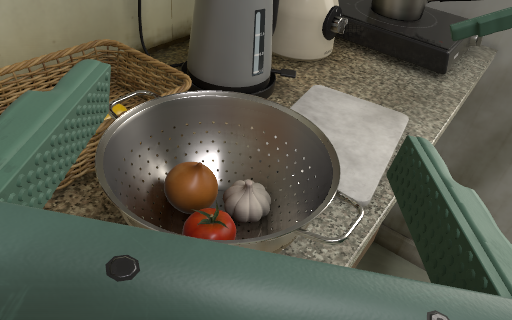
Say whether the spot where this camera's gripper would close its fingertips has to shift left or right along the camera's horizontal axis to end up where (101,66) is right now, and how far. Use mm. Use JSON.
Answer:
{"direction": "left", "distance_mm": 54}

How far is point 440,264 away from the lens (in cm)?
11.7

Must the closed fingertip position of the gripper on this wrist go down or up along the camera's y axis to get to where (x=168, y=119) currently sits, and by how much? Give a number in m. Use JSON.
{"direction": "up", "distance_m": 0.035}

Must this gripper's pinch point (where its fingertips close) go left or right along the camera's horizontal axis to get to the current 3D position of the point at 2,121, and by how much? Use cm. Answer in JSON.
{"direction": "left", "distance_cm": 6.4}

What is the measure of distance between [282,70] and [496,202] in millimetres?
948

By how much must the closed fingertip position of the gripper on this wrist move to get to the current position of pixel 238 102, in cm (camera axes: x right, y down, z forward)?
(-2.3, -5.7, 34.6)

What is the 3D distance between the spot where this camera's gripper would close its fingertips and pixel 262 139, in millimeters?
356

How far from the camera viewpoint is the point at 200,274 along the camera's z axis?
0.199ft

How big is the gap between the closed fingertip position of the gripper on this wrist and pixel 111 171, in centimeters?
28.7

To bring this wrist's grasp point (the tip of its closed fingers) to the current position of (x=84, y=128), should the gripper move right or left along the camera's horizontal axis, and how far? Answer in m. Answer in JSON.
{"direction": "left", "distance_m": 0.055}

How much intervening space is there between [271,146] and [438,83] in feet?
1.824

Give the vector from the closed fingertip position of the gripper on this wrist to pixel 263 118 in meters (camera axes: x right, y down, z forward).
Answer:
(0.008, -0.038, 0.346)

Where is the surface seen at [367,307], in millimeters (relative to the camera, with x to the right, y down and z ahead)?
(18, 23, 63)

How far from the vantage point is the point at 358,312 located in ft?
0.204

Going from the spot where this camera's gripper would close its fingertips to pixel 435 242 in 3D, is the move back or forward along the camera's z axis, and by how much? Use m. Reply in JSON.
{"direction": "back", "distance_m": 0.031}

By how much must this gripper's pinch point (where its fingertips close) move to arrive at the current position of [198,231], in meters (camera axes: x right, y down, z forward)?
(-0.058, 0.085, 0.245)

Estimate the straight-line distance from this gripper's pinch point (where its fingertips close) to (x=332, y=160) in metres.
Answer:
0.275

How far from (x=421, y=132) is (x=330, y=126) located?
0.567 feet

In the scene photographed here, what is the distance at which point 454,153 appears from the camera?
1296mm

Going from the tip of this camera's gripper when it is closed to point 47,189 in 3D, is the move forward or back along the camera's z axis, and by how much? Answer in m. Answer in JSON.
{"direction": "back", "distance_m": 0.046}
